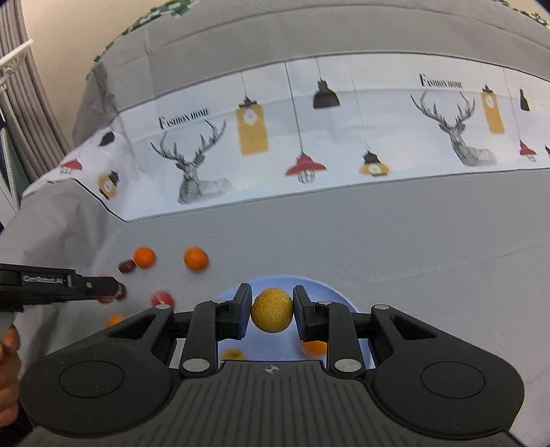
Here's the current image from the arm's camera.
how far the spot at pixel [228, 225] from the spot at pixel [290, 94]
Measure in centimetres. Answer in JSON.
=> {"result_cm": 30.8}
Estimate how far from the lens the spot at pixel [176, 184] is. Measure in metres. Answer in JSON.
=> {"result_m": 0.562}
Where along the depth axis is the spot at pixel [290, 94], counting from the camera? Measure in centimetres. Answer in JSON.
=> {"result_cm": 49.6}
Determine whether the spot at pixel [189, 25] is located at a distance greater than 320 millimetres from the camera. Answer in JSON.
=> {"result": true}
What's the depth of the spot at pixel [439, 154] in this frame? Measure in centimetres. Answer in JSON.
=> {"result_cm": 45.6}
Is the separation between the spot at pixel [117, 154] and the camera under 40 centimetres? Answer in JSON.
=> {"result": false}
